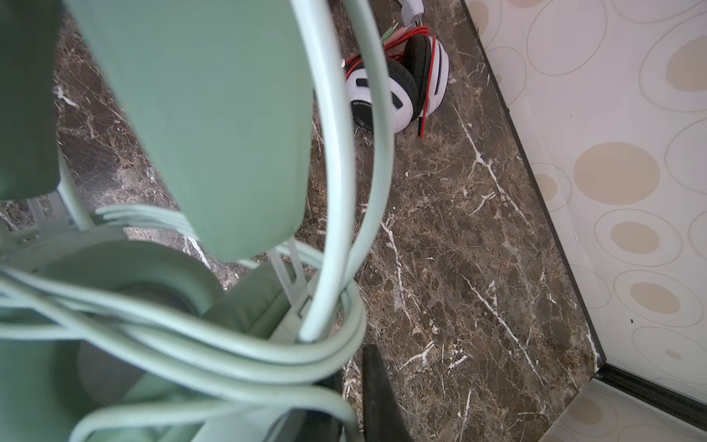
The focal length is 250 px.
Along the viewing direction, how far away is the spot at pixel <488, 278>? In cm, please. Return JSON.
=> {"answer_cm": 44.3}
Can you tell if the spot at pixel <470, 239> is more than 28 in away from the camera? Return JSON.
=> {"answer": false}
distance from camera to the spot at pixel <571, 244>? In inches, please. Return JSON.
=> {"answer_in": 20.2}
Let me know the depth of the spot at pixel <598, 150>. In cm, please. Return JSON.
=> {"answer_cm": 41.0}
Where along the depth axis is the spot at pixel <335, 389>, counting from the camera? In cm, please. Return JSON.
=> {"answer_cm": 6.4}
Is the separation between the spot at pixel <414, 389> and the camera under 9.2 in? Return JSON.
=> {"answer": false}
